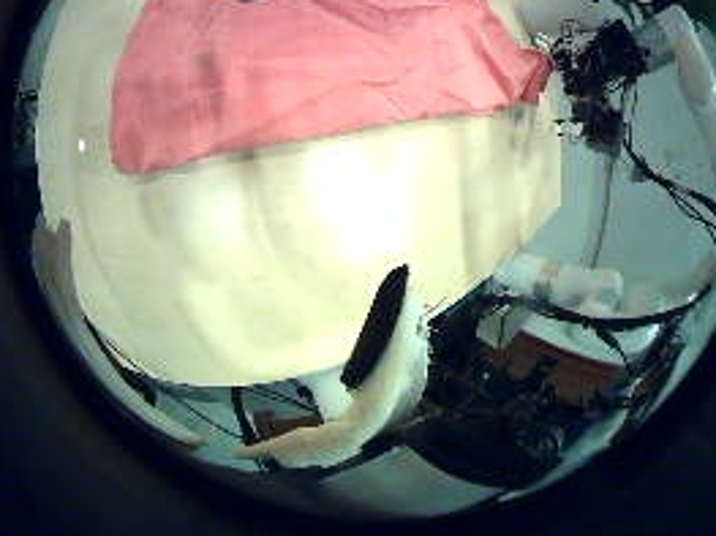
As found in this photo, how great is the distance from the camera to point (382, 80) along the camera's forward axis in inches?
5.60

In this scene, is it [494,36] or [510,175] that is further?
[510,175]

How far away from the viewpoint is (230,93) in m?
0.113

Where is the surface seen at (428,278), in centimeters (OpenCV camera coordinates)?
(10.6, 2.2, 33.1)

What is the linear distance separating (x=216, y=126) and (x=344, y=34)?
153mm

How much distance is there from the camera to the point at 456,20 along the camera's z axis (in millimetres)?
110

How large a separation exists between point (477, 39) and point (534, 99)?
0.504 feet

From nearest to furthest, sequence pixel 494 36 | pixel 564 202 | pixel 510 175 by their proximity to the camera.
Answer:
pixel 494 36
pixel 510 175
pixel 564 202

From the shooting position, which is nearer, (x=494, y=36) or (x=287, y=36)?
(x=287, y=36)

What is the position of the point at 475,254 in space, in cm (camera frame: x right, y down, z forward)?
(20.9, -0.8, 36.1)

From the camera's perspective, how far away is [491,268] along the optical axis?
0.410m

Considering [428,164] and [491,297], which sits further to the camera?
[491,297]

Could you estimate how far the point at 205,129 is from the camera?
123mm

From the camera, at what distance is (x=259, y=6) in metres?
0.069

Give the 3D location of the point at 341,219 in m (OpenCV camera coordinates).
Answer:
(-0.018, -0.052, 0.228)

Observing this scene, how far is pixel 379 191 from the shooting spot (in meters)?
0.228

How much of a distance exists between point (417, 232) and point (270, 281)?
0.623ft

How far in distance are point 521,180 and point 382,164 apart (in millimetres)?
355

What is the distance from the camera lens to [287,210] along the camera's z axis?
0.203 m

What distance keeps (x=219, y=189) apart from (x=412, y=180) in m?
0.216

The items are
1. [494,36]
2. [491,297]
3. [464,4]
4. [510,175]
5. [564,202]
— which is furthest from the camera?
[564,202]

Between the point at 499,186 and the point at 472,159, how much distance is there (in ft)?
0.345

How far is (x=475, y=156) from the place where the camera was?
0.259 m
